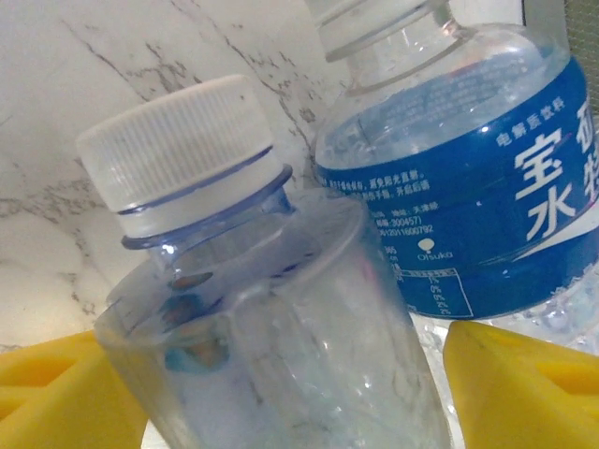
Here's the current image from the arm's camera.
What's the z-distance of the spot at pixel (x=225, y=367) from the camera? 6.5 cm.
Is the capped bottle at (x=253, y=328) in excess of 10 cm from the lens? No.
Which is the more faraway one, the spot at pixel (x=367, y=21) or the spot at pixel (x=80, y=107)? The spot at pixel (x=367, y=21).
